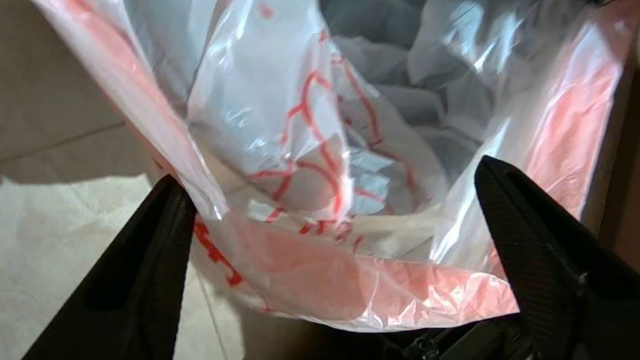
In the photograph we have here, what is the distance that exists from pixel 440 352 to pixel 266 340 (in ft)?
0.74

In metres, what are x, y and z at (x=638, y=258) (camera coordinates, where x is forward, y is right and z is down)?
(1.125, 0.801, 0.198)

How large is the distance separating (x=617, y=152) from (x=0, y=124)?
1.25 metres

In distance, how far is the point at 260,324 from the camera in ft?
1.79

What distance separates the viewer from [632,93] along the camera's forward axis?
1.05 meters

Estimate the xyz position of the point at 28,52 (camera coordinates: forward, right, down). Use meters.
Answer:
(0.324, -0.224, -0.098)

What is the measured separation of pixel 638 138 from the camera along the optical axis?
1062 mm

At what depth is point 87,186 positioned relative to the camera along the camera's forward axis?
37.7 centimetres

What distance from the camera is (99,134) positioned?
37.1 centimetres

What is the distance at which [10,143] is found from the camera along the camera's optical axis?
1.092 feet

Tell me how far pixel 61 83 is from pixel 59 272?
0.553 ft

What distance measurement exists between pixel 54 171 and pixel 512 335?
0.48 metres

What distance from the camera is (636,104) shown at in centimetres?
104.8

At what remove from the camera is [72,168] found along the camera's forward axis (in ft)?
1.20

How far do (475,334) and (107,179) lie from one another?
399mm

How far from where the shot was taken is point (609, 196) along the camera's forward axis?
114.1 centimetres

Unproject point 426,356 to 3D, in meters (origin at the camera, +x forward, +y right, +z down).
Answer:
(0.431, 0.105, 0.176)
